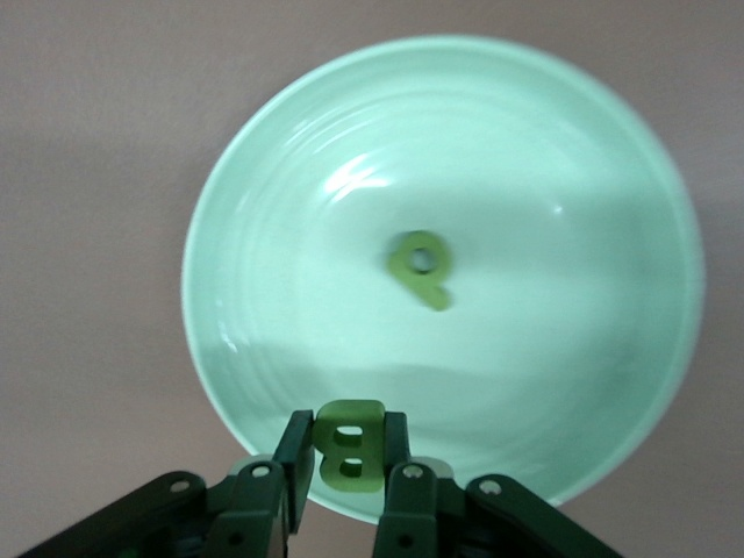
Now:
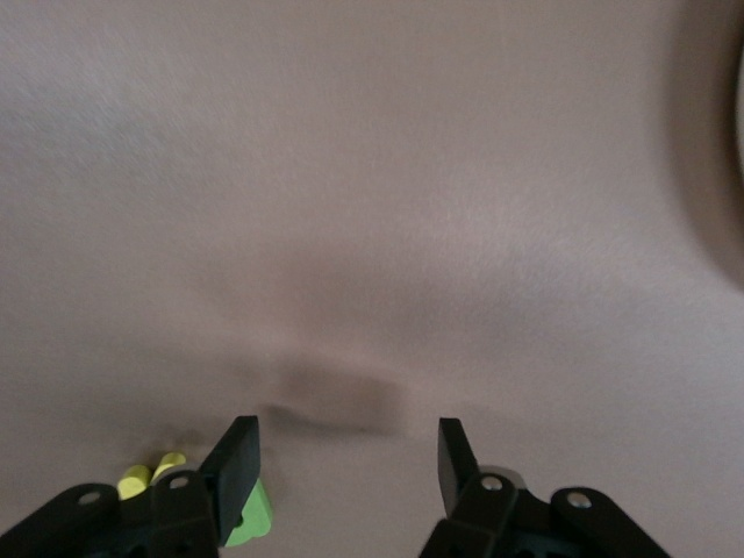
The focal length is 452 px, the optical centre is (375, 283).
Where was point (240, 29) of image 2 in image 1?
out of view
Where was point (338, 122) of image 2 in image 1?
out of view
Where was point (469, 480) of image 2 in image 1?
on the gripper
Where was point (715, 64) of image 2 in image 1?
out of view
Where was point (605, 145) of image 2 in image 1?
out of view
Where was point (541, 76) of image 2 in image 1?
out of view
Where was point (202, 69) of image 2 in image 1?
out of view
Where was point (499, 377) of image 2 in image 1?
out of view
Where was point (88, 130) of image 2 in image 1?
out of view
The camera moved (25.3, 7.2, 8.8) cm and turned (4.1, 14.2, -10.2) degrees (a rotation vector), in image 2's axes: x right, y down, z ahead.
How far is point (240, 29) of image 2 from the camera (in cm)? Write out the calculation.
Same point in image 1: out of view, so can't triangulate
Estimated depth ≈ 14.5 cm
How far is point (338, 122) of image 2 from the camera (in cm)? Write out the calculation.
Same point in image 1: out of view, so can't triangulate
Estimated depth ≈ 15.4 cm
